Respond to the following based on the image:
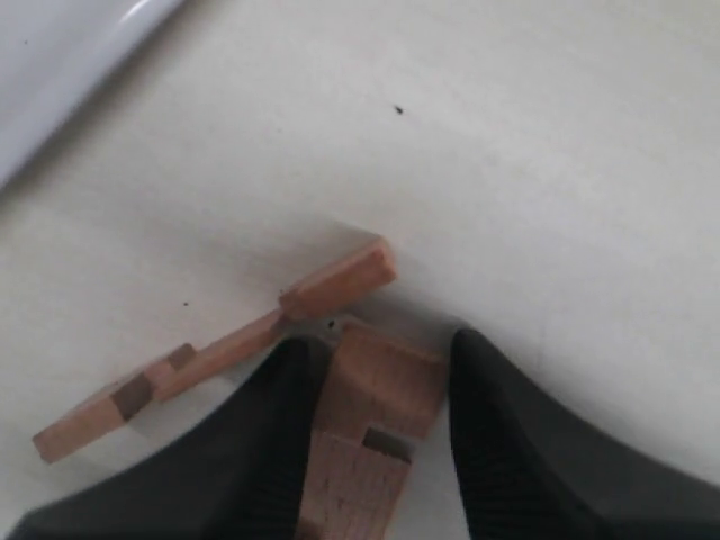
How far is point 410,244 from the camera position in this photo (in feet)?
0.382

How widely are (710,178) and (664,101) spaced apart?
1.8 centimetres

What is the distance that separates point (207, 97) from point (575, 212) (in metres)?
0.079

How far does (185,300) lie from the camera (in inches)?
4.74

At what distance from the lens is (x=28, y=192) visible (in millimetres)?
119

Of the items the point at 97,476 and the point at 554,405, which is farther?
the point at 97,476

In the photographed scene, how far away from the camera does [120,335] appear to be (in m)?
0.122

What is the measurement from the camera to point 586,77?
0.111 m

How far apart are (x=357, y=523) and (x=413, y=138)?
0.272 ft

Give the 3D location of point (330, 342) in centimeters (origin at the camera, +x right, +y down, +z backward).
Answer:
(-0.6, 2.1, -12.0)

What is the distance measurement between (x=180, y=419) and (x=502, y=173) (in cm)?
8.8

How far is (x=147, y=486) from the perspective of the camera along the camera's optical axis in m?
0.063

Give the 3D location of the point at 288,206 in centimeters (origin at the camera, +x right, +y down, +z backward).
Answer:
(-1.5, -0.9, -11.7)

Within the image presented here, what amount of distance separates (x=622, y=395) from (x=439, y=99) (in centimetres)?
7.3

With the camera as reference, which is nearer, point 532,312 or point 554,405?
point 554,405

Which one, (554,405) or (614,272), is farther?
(614,272)

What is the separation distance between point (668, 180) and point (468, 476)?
2.79 inches

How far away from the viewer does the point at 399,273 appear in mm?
117

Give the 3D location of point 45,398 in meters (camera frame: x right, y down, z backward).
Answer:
(-0.070, 0.034, -0.125)

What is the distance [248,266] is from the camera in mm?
119

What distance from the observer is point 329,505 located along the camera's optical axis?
4.73 inches
